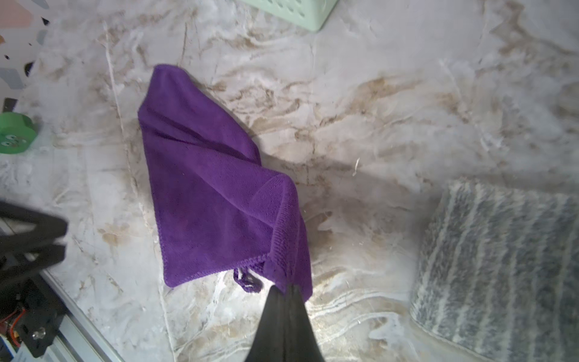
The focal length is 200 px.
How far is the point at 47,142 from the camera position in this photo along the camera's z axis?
345 mm

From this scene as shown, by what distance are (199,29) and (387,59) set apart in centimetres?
24.6

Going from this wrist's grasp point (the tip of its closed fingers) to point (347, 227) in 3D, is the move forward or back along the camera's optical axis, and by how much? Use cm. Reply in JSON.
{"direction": "forward", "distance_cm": 9.6}

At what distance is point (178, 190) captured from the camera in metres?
0.24

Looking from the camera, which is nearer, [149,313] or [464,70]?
[464,70]

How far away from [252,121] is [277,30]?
0.352 ft

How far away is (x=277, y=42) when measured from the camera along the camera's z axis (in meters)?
0.24

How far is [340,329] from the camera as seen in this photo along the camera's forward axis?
0.18m

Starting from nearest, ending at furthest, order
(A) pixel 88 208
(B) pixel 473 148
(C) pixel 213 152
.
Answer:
(B) pixel 473 148 → (C) pixel 213 152 → (A) pixel 88 208

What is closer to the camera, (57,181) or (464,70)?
(464,70)

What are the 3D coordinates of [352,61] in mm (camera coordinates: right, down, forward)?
(70, -114, 210)

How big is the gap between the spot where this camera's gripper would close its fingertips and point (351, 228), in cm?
11.3

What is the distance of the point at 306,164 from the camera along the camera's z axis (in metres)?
0.21

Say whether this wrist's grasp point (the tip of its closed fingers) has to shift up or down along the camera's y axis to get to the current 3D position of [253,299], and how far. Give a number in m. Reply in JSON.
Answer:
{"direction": "down", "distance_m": 0.064}

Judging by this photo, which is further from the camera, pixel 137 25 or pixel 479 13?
pixel 137 25

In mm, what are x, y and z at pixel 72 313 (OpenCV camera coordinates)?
(-294, 172, 278)

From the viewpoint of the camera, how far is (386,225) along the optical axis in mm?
182

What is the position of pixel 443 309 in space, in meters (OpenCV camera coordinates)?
(0.115, 0.088, 0.147)

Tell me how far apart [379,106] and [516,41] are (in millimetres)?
116

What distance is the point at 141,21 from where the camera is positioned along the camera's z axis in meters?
0.32

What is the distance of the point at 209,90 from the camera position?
258mm

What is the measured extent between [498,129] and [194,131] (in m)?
0.30

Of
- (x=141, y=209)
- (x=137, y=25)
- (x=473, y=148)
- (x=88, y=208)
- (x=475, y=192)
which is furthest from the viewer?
(x=137, y=25)

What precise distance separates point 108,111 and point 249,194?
28.8 centimetres

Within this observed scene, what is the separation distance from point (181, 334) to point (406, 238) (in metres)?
0.26

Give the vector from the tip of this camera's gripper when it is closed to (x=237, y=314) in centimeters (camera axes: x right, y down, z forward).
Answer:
(-5.1, 8.0, 11.5)

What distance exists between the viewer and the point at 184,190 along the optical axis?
0.24 m
